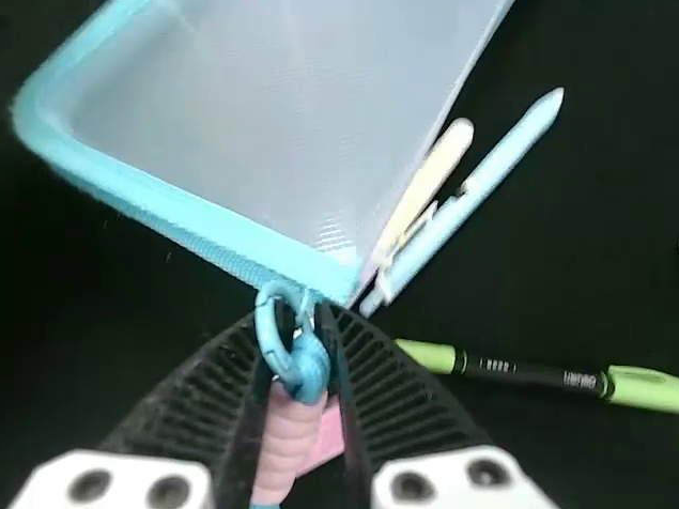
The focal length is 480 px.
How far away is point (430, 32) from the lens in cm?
23.1

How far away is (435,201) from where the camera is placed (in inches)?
8.43

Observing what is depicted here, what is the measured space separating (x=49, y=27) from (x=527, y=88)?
0.716 ft

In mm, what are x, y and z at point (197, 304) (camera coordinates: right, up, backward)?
(-58, -20, -197)

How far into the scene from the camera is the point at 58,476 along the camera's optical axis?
0.073 metres

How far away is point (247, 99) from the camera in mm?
218

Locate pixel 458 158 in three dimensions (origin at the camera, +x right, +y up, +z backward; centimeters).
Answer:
(5.5, 4.4, -22.2)

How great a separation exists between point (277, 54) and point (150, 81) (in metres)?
0.060

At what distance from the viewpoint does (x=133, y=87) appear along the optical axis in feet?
0.725

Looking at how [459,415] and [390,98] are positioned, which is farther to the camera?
[390,98]

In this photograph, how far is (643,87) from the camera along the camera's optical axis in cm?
24.7

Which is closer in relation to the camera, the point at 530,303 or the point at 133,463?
the point at 133,463

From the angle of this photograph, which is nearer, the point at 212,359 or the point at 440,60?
the point at 212,359

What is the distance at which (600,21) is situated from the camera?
0.251 m

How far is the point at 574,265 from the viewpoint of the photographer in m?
0.224

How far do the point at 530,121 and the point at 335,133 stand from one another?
0.314 feet

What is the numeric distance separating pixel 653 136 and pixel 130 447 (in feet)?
0.882
